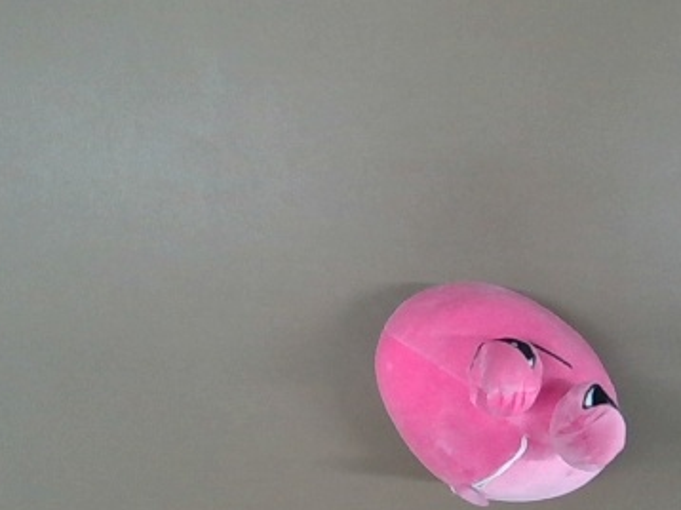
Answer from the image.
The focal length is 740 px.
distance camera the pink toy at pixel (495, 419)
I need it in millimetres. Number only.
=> 446
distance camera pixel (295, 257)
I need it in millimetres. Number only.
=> 615
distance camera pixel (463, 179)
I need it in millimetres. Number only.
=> 604
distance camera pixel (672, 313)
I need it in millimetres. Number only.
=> 594
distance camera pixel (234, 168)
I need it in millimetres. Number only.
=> 616
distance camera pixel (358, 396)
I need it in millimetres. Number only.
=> 614
